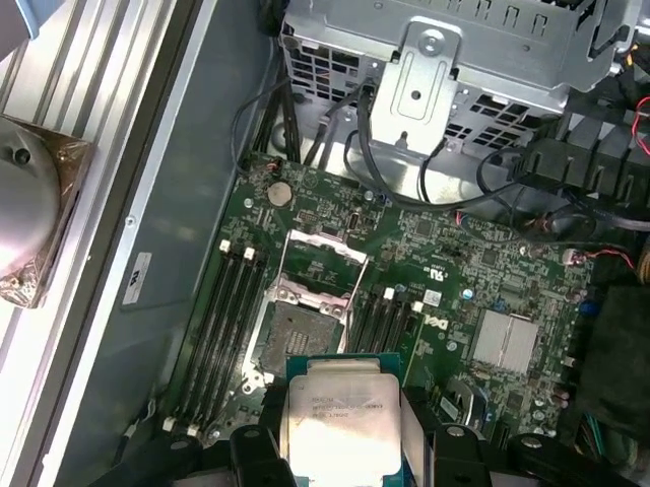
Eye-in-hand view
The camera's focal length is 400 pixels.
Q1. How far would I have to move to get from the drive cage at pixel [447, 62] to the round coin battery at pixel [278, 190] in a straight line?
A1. approximately 156 mm

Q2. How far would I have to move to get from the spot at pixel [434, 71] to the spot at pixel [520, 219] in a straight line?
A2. approximately 152 mm

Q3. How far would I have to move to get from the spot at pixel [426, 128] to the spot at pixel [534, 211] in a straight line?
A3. approximately 152 mm

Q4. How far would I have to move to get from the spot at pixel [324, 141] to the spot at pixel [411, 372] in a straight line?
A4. approximately 210 mm

